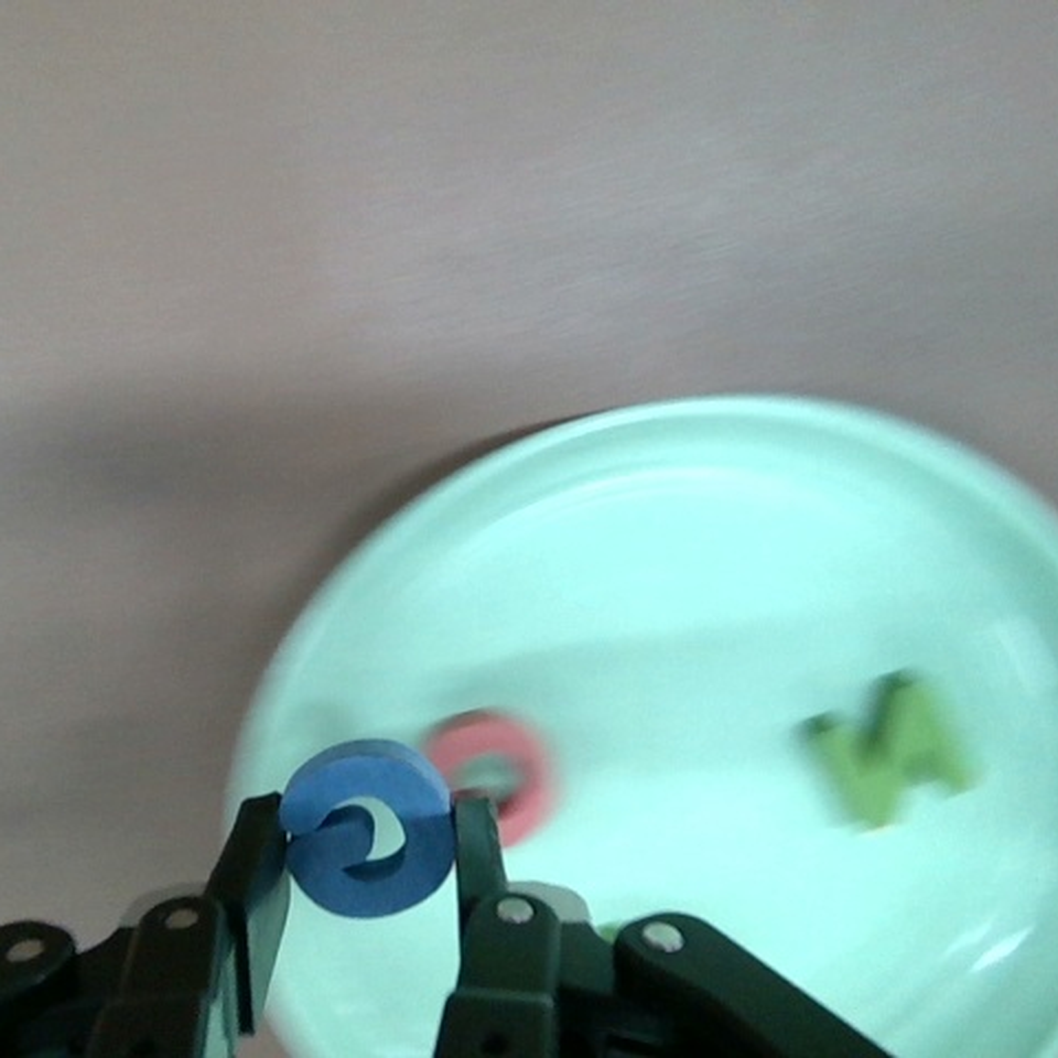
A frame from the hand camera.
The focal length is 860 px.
Please check if the blue round letter near 366,829's width goes beyond 10 millimeters. True or false?
True
depth of the green letter near 889,750
Its depth is about 198 millimeters.
Depth check: which is nearer the camera, the blue round letter near 366,829 or the pale mint green plate near 704,552?
The blue round letter.
